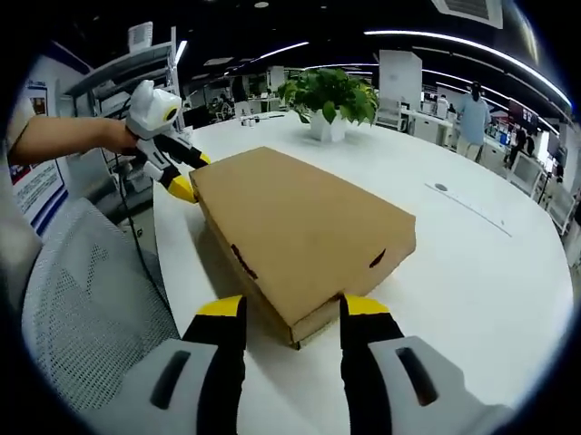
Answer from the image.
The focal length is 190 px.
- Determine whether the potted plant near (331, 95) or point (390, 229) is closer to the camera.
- point (390, 229)
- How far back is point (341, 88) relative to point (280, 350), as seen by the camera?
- ~37.6cm
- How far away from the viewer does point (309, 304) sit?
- ~10.0cm
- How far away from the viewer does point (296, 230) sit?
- ~15.0cm
